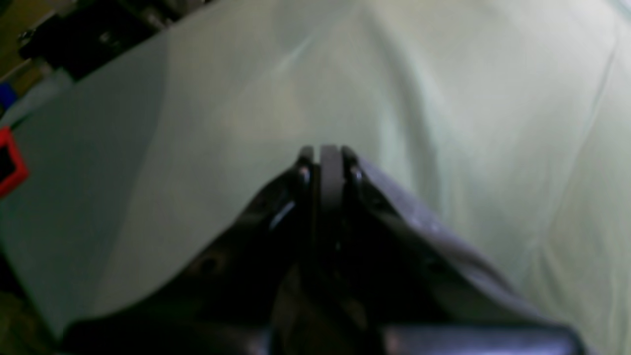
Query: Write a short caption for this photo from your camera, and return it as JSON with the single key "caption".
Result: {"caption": "A blurry view of a dark gripper over a pale grey-green surface, with a bit of red at the left edge"}
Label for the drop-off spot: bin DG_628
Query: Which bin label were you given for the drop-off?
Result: The drop-off label is bin DG_628.
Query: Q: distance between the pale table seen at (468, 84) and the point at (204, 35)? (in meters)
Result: About 0.242 meters.
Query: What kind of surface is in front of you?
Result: A pale, grey-green surface
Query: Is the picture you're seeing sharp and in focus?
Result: No, it's blurry.
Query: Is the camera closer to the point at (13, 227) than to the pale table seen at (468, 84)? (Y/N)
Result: Y
